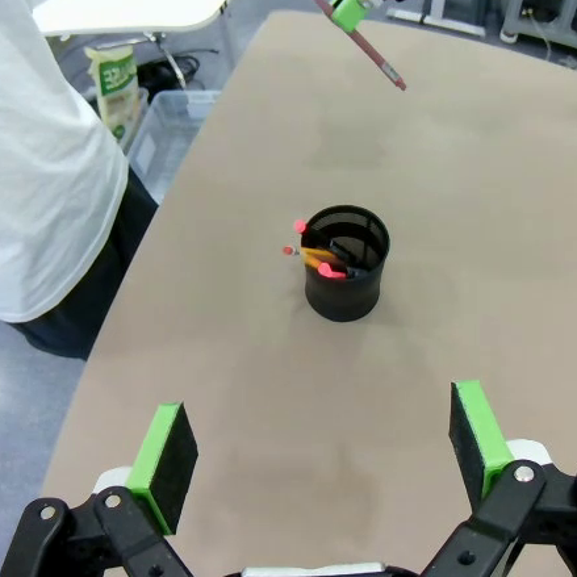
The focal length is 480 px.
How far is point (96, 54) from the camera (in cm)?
147.7
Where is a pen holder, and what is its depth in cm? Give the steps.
Position in the image: (356, 234)
Endpoints: (345, 205), (345, 321)
Size in pixels = 321 − 205 = 116 px
Physical size ≈ 12.1 cm
Depth = focal length × physical size / size in pixels = 480 × 12.1 / 116 = 50.1 cm
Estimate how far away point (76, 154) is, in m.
0.58
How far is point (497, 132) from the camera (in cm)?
63.7
